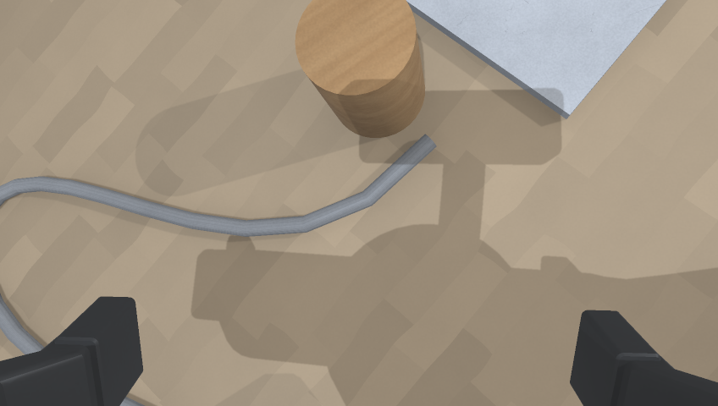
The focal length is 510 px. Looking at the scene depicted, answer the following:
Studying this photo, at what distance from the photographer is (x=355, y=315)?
0.638 ft

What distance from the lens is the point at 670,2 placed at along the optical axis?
19.0 centimetres

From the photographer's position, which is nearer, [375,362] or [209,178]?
[375,362]

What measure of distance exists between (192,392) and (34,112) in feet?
0.481

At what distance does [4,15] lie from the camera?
0.245 meters

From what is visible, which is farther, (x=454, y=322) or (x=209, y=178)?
(x=209, y=178)

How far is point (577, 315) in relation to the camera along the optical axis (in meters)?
0.180

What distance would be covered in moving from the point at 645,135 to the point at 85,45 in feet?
0.784

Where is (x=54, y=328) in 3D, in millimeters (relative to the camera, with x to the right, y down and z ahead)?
(-129, 53, 217)

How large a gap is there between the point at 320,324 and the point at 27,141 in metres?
0.160

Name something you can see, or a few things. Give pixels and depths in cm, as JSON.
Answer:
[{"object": "cylinder", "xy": [363, 62], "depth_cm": 15.6}]

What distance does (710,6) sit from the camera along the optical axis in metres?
0.187

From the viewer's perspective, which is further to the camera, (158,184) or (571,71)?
(158,184)

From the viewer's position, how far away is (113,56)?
23.1 cm

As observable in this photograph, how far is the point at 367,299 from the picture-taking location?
195 millimetres

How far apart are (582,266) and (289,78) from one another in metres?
0.136

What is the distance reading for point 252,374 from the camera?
19.9 cm

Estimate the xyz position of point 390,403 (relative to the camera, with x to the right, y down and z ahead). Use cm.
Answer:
(1.2, 7.4, 18.8)
